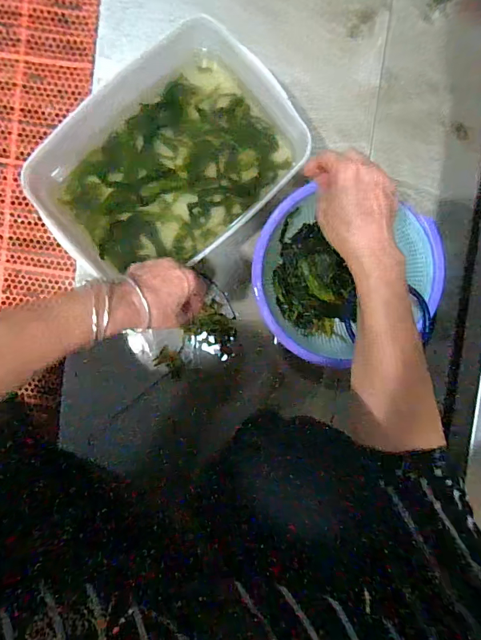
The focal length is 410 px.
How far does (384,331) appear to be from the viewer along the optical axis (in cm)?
35.6

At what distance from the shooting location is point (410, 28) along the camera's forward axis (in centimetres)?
58.5

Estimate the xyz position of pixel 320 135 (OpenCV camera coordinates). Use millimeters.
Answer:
(119, -274, 606)

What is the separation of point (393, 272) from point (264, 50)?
44.4 cm

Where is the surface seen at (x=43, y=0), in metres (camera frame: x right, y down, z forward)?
(-0.288, -0.469, 0.598)

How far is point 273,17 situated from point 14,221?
1.610ft

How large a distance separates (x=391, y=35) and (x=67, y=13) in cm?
47.6

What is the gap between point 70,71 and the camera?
23.62 inches

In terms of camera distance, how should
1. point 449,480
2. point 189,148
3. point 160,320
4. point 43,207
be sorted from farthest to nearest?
point 189,148, point 43,207, point 160,320, point 449,480

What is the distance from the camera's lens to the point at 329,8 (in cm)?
59.8

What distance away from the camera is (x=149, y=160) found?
57.0cm

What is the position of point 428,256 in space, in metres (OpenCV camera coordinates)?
(0.247, -0.084, 0.535)

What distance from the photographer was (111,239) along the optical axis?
57.8 cm

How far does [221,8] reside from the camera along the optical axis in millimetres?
591

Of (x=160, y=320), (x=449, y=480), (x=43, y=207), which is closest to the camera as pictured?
(x=449, y=480)

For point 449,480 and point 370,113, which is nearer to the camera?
point 449,480

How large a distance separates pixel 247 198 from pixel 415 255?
0.247 metres

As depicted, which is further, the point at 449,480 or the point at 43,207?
the point at 43,207

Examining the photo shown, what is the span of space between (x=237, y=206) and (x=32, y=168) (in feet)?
0.886

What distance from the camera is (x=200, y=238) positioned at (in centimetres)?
59.7

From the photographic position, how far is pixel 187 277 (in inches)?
16.48

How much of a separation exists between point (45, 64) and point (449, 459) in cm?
72.2
